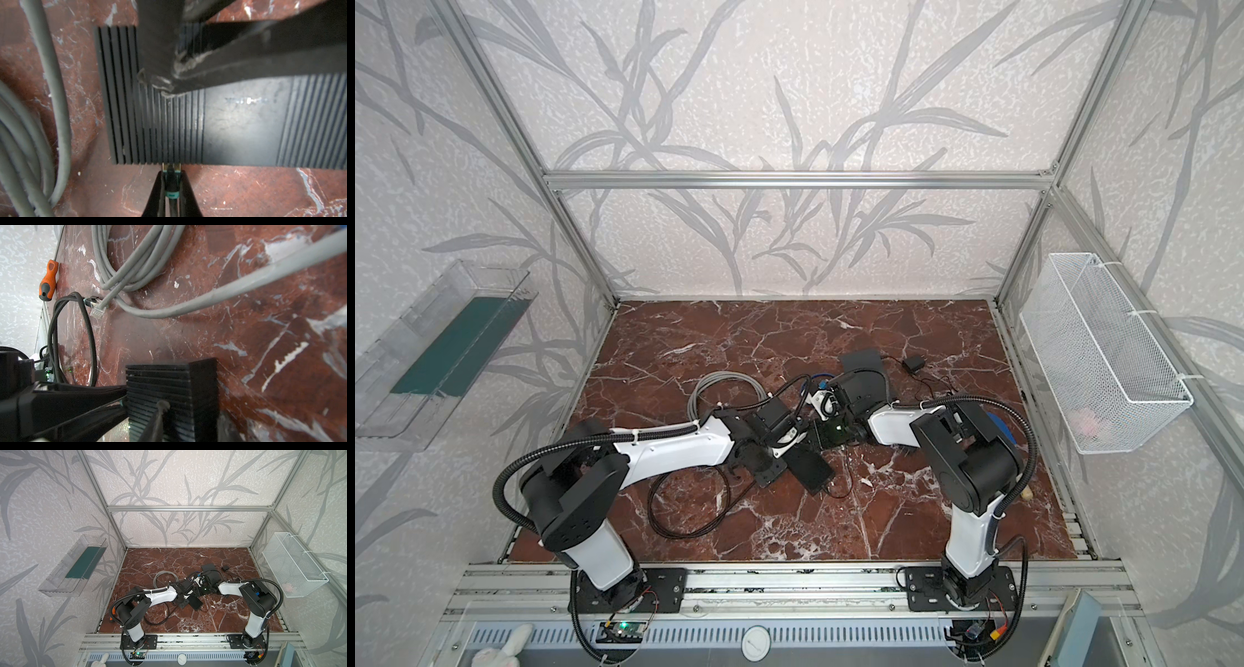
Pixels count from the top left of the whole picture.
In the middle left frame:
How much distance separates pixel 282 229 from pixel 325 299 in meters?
0.040

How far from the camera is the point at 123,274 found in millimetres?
149

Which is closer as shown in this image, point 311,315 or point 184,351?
point 311,315

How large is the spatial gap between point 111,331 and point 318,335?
206mm

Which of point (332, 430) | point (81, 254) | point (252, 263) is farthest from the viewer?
point (81, 254)

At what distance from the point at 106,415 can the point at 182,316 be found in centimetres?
9.6

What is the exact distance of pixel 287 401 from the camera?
75 millimetres

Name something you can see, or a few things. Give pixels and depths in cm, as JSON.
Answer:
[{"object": "orange-handled screwdriver", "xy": [47, 280], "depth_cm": 43.5}]

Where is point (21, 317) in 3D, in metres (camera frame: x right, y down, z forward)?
(-0.493, -0.050, 0.575)

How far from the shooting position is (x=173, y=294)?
0.134 meters

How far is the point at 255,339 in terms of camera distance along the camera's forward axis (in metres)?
0.086

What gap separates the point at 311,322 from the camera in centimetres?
6.9

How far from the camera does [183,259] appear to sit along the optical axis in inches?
5.00

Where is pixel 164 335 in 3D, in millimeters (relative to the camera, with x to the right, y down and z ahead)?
(-7, 1, 141)

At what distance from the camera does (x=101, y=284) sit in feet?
0.650

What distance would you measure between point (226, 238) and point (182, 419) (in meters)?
0.105

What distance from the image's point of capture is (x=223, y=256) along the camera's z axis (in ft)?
0.334
